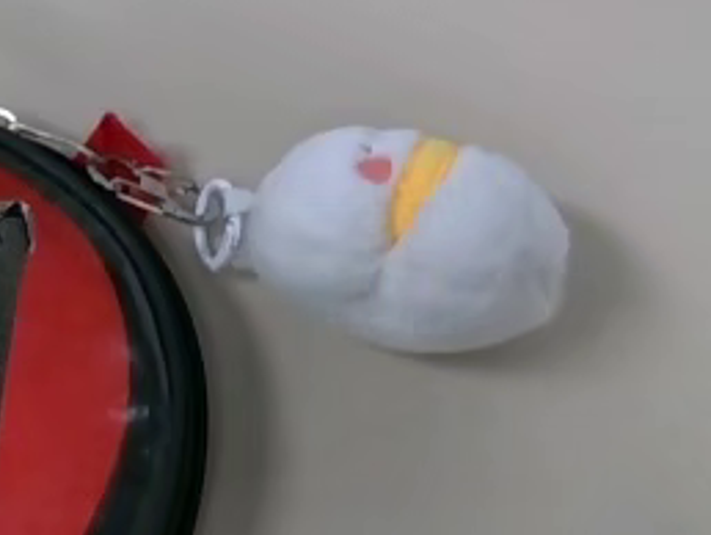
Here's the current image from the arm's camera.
Is there a white plush charm in view?
yes
